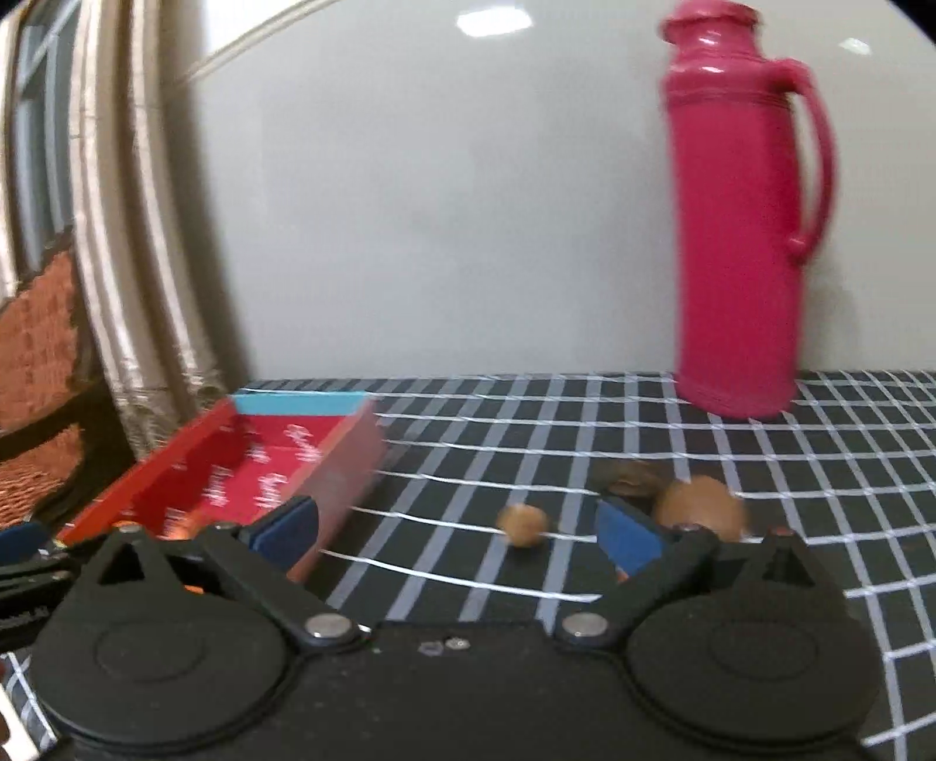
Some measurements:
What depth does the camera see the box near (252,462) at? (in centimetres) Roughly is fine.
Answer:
39
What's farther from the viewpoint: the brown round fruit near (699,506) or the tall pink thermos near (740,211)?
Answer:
tall pink thermos
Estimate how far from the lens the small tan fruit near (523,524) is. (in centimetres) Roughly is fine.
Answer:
25
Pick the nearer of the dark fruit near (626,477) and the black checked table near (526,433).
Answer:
dark fruit
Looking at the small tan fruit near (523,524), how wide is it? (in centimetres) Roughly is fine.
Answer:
3
